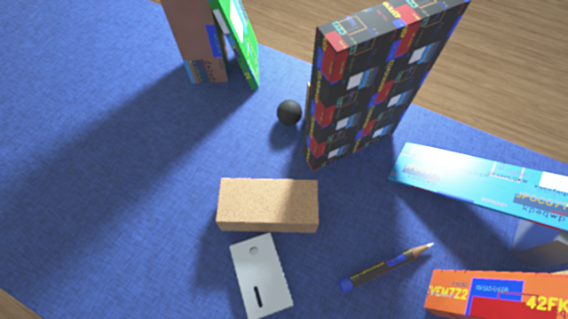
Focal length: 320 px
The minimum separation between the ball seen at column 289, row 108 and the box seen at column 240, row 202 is 0.100 meters.
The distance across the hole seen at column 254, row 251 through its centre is 0.011 meters.
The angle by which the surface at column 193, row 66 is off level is 90 deg.
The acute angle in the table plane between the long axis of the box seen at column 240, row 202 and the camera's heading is 89 deg.
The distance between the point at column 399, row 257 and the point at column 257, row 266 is 0.175 meters.
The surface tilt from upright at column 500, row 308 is 20 deg.
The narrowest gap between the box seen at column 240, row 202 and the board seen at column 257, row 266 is 0.004 meters.
